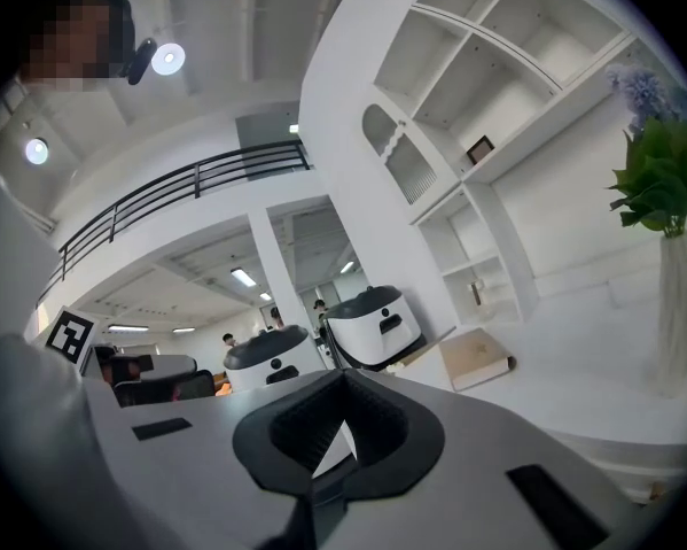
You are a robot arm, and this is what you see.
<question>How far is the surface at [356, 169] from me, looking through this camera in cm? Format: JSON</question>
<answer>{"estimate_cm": 134}</answer>
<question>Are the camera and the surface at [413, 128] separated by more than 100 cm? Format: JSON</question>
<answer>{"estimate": false}</answer>
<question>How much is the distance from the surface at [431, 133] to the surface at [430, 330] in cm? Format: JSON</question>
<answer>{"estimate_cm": 117}</answer>
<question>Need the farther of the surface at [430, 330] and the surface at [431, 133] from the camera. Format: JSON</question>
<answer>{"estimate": "surface at [430, 330]"}</answer>
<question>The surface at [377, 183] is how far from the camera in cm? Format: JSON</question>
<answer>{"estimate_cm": 117}</answer>
